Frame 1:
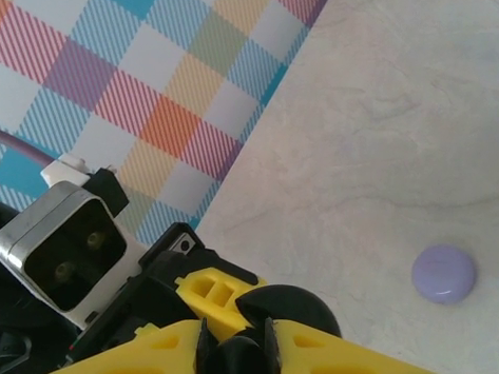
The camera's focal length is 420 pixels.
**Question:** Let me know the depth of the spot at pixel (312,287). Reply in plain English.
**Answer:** Depth: 47.8 centimetres.

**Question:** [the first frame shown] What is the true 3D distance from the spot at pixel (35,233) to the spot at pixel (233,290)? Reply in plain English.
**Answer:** approx 8.5 centimetres

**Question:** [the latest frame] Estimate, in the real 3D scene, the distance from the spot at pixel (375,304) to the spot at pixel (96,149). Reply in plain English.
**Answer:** That's roughly 52.0 centimetres.

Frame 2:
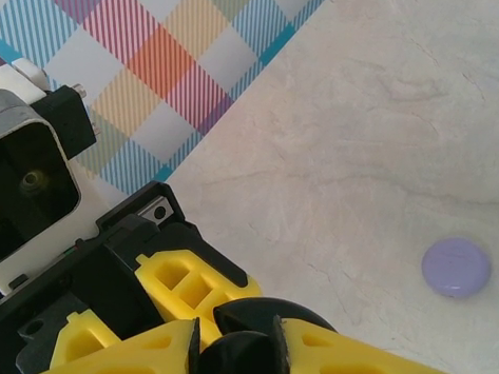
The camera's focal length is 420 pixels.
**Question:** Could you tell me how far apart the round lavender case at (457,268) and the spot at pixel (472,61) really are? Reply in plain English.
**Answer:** I'd say 25.0 centimetres.

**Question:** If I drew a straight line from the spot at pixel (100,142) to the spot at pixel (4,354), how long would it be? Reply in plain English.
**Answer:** 59.2 centimetres or so.

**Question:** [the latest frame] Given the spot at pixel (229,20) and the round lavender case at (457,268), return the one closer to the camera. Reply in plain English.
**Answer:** The round lavender case at (457,268) is in front.

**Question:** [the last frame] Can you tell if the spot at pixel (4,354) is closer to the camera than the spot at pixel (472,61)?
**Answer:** yes

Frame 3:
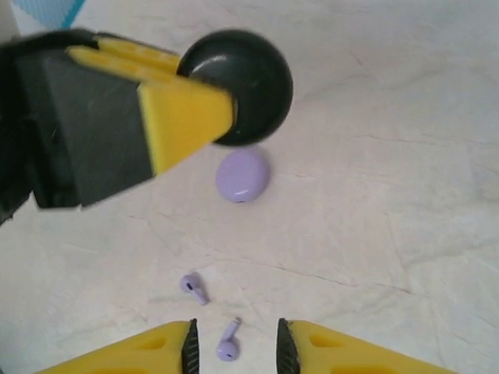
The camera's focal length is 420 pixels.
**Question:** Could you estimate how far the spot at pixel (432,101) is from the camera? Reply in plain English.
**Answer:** Somewhere near 32.7 centimetres.

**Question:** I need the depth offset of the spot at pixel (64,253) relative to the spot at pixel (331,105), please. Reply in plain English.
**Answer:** It's 10.9 centimetres deeper.

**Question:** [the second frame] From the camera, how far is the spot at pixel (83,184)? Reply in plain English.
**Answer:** Approximately 15.7 centimetres.

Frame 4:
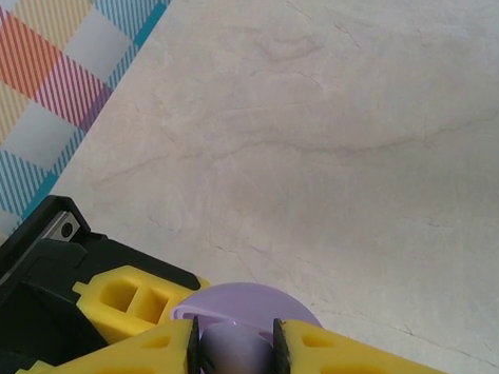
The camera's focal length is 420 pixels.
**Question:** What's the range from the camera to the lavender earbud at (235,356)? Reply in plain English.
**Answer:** 8.8 centimetres.

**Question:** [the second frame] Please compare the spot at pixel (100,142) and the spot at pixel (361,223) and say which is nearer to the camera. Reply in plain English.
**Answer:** the spot at pixel (361,223)

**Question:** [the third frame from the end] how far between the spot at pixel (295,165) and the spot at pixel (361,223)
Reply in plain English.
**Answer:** Approximately 13.3 centimetres.

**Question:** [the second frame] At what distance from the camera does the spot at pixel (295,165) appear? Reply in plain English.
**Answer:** I'd estimate 53.9 centimetres.

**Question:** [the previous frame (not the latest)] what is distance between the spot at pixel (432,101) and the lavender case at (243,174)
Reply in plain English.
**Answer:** Estimated: 16.3 centimetres.

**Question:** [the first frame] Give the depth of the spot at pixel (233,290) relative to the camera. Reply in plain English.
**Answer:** It's roughly 18.3 centimetres from the lens.

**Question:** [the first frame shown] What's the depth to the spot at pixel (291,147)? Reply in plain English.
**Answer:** About 63.5 centimetres.

